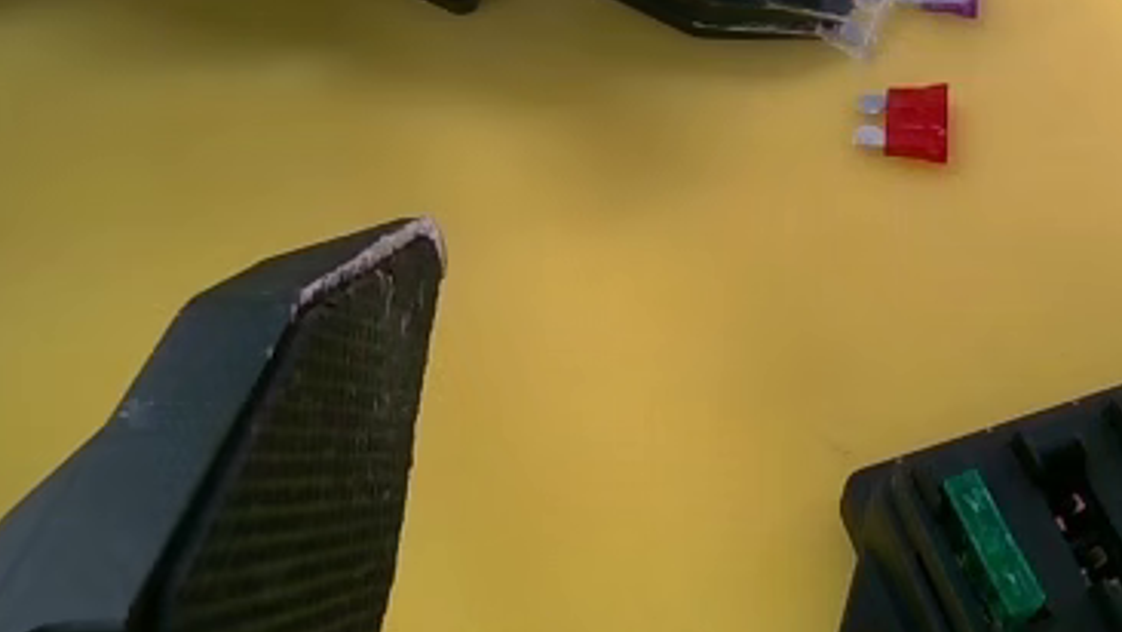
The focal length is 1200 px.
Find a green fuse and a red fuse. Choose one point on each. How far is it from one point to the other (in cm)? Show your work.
Green fuse: pixel (1003, 578), depth ≈ 15.1 cm
Red fuse: pixel (915, 108), depth ≈ 24.7 cm
Offset across the image ≈ 6.3 cm
Depth offset = 24.7 − 15.1 = 9.6 cm
Straight-line distance = √(offset across the image² + depth offset²) = √(6.3² + 9.6²) = 11.5 cm
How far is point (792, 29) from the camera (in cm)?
26.1
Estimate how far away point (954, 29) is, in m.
0.27
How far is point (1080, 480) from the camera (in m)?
0.17
